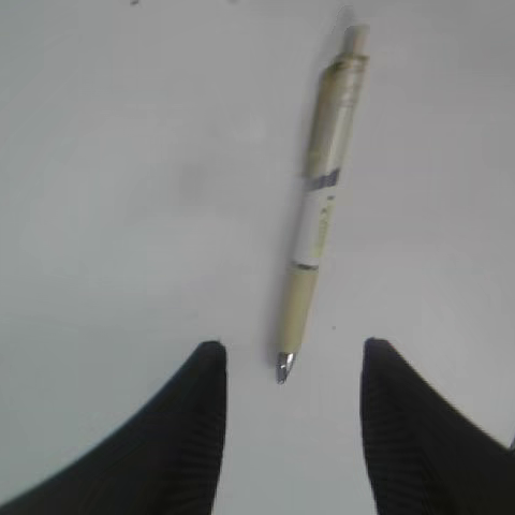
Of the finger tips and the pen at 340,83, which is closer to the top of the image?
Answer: the pen at 340,83
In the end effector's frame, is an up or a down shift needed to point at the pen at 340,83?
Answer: up
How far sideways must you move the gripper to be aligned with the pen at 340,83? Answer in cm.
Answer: 1.8 cm right
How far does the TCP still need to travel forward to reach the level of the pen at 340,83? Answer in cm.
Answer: around 10.9 cm
